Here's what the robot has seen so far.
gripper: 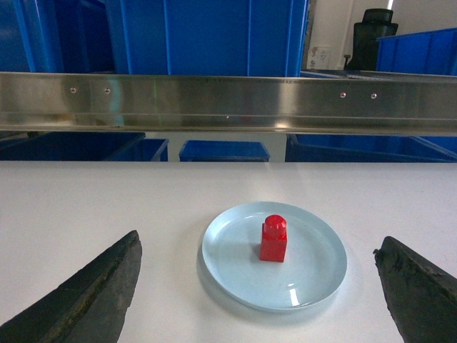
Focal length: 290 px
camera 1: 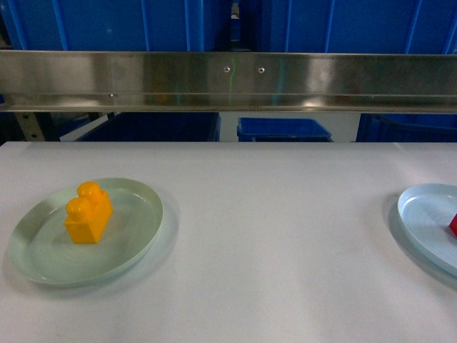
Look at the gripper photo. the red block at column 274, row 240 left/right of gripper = Right
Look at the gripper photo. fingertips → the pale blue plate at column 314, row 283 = 269 mm
